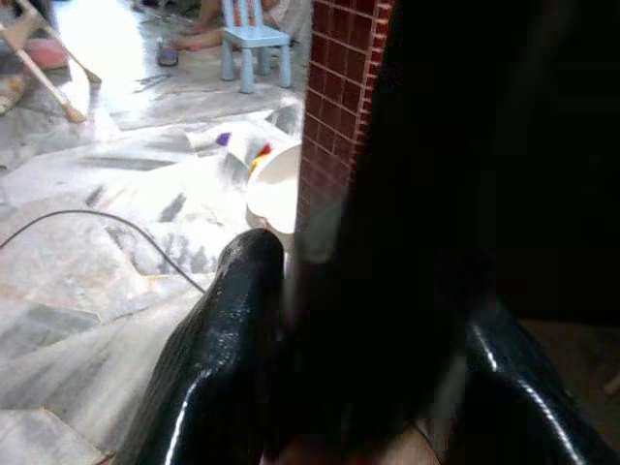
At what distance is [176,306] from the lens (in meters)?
1.023

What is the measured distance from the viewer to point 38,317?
3.171 ft

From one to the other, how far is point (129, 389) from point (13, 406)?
0.226 meters

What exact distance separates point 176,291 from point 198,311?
1070 millimetres

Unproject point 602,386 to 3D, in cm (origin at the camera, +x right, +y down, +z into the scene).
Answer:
(69.1, 37.7, 93.0)

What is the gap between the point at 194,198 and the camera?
1.381 metres

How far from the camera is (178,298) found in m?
1.043

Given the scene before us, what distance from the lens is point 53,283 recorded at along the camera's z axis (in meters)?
1.046

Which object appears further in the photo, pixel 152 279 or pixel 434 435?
pixel 152 279

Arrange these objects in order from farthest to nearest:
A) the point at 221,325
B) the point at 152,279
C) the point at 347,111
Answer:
the point at 152,279
the point at 347,111
the point at 221,325

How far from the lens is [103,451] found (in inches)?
29.91

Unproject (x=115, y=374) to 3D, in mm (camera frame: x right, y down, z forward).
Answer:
(-447, 328, 875)

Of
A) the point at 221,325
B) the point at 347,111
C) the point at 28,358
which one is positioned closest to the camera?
the point at 221,325

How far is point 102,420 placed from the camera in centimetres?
80.1

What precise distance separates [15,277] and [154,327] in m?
0.437

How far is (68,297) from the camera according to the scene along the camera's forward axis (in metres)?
1.015

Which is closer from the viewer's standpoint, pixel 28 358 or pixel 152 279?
pixel 28 358

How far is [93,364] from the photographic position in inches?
34.96

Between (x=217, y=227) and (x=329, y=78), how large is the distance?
0.708m

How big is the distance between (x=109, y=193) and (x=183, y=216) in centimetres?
30.0

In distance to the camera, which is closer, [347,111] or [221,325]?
[221,325]

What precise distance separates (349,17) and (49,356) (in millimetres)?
956

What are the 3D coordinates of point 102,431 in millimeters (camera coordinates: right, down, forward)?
(-430, 412, 787)
